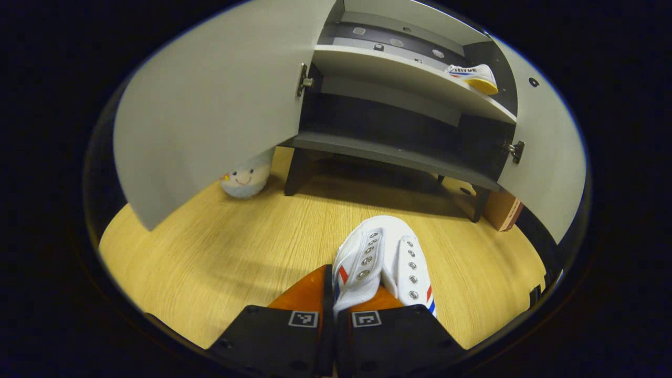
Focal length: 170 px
measured distance the table @ (220,252) to the shoe cabinet @ (399,152) ... 34.7cm
more distant of the table @ (220,252) / the spot at pixel (248,221) ... The spot at pixel (248,221)
camera depth of the plush toy @ (245,177) ... 26.7cm
the plush toy @ (245,177) → the spot at pixel (347,69) length ... 36.8cm
camera depth of the shoe cabinet @ (399,152) ... 28.4cm
viewer distance to the spot at pixel (404,127) ... 46.6cm
